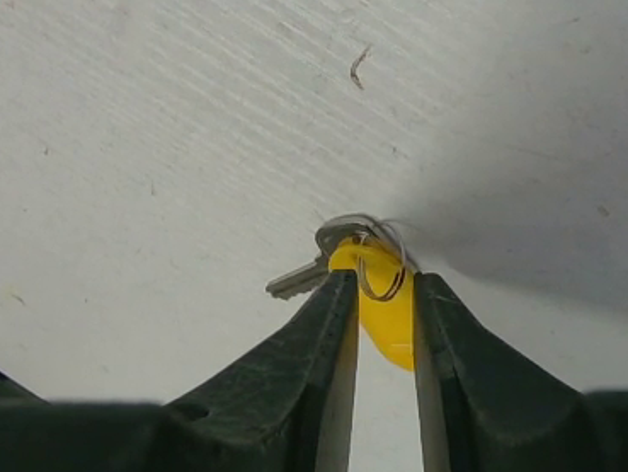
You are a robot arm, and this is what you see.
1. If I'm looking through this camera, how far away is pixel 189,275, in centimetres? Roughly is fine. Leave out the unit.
21
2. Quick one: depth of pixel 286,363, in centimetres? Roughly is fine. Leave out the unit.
9
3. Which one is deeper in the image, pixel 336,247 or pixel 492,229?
pixel 336,247
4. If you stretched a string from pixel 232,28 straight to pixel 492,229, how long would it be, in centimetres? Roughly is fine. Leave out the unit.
7
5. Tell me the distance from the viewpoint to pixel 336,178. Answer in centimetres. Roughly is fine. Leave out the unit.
15
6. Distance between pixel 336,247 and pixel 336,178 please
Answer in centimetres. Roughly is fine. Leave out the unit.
2
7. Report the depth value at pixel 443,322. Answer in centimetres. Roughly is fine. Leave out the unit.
11
